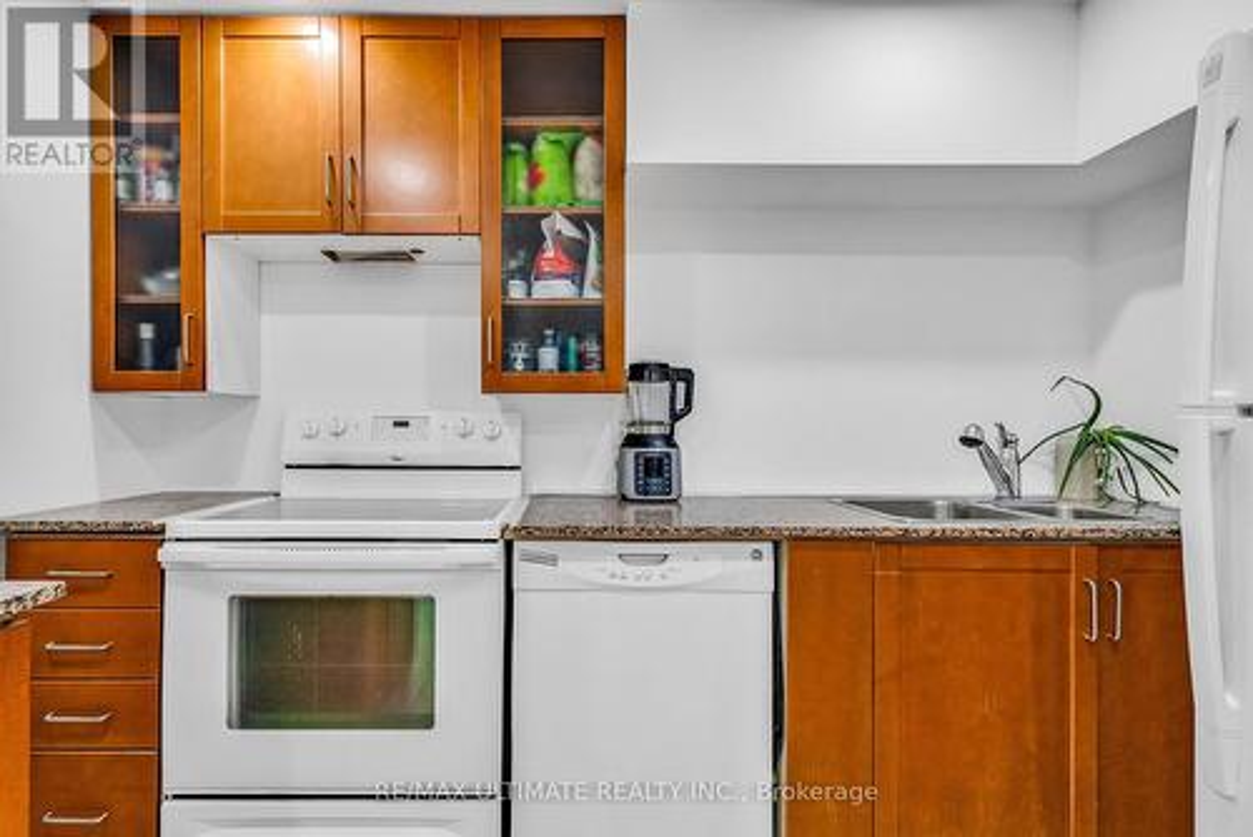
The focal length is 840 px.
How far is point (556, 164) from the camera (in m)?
2.248
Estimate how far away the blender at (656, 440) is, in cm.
235.2
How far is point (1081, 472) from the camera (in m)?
2.363
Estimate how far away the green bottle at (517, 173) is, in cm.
224.6
